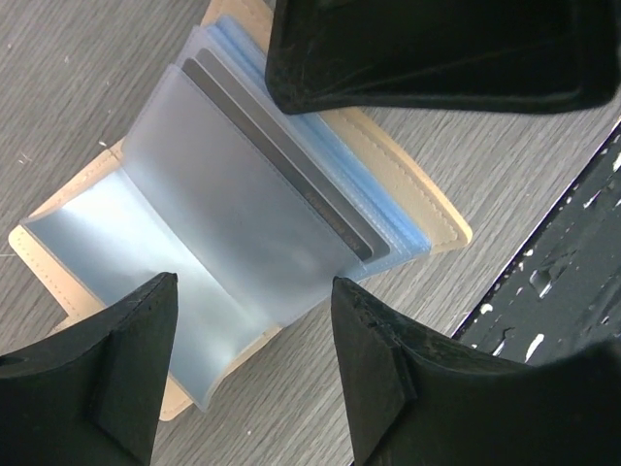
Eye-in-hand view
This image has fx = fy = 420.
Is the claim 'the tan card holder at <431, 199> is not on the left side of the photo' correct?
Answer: Yes
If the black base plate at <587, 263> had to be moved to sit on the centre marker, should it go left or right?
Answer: Left
